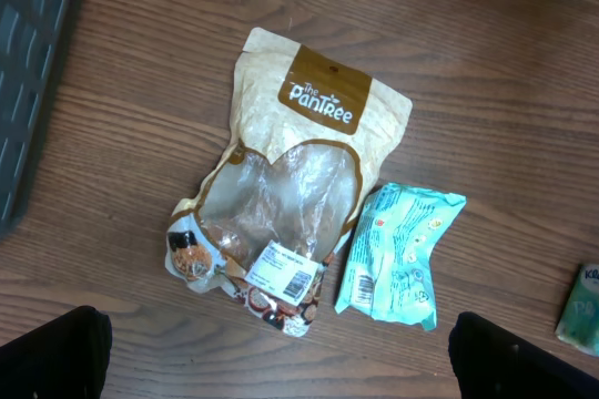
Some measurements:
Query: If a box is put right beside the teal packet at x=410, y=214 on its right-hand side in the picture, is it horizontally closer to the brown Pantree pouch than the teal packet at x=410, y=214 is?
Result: no
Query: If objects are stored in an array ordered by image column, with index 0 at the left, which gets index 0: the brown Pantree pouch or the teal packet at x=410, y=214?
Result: the brown Pantree pouch
